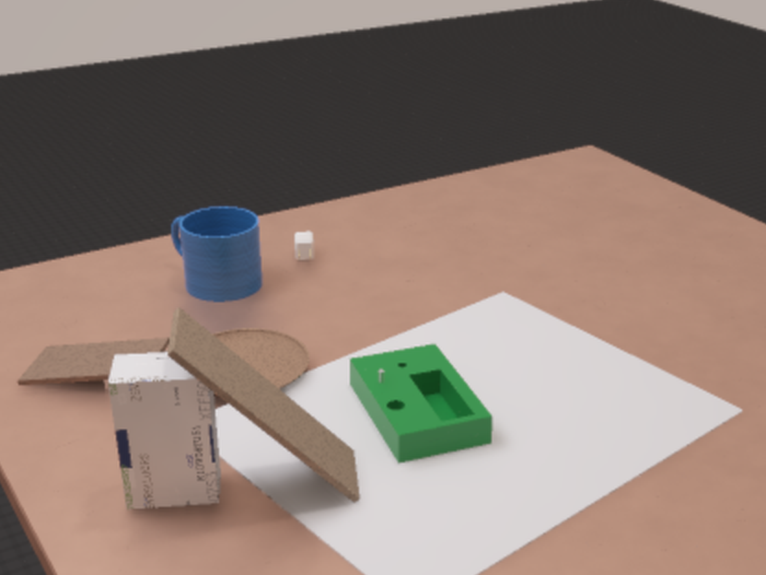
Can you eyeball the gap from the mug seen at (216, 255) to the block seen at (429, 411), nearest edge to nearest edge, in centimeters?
~23.7 cm
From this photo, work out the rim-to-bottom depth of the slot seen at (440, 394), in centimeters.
~2.8 cm
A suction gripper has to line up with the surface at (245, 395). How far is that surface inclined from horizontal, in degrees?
~47°
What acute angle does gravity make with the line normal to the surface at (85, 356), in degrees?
~9°
